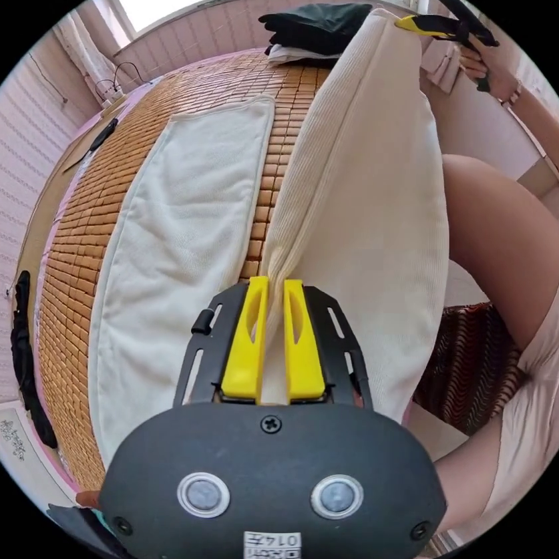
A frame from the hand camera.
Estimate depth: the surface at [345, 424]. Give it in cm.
about 4.5 cm
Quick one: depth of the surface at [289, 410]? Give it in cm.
about 5.0 cm
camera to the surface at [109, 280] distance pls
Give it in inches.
about 10.0 in
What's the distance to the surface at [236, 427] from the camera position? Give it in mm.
about 44 mm
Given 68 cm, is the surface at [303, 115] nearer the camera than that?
yes
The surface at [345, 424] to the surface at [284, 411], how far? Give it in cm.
about 1.9 cm
